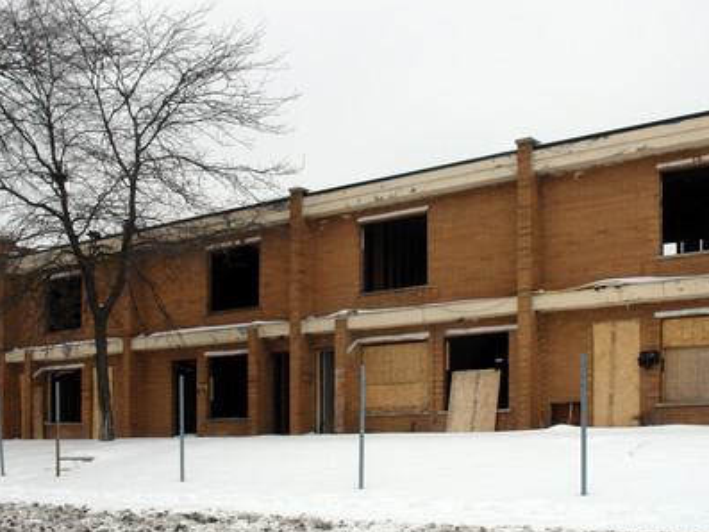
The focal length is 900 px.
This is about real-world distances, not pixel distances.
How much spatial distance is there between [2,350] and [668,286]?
27.0 meters

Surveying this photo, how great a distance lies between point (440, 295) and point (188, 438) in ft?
31.6

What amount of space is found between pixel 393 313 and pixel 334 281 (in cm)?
281

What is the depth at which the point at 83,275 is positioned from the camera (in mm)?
26706

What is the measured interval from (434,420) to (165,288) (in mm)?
12207

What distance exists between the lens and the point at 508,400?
77.7 feet

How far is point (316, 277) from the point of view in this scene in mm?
27980

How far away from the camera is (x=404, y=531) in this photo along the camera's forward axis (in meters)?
9.75

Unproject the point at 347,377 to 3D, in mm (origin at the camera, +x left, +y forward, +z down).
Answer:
(198, 26233, 3246)

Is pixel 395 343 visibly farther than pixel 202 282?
No

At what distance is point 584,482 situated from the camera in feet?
39.1

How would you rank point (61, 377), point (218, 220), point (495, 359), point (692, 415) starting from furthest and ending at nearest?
1. point (61, 377)
2. point (218, 220)
3. point (495, 359)
4. point (692, 415)

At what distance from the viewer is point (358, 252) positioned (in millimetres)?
26916

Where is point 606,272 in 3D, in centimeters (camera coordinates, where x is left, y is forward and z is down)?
(-620, 2198, 15)

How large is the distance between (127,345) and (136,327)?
2.41ft

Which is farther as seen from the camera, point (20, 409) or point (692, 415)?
point (20, 409)

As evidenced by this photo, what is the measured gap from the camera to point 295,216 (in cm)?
2783

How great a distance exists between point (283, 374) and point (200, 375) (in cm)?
302

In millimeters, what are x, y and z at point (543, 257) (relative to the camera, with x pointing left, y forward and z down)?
(-4888, 23127, -205)

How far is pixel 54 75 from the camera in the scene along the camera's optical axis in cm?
1815

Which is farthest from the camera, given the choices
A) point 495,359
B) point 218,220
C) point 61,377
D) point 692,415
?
point 61,377

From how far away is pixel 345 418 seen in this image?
2609 cm

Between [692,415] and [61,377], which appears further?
[61,377]
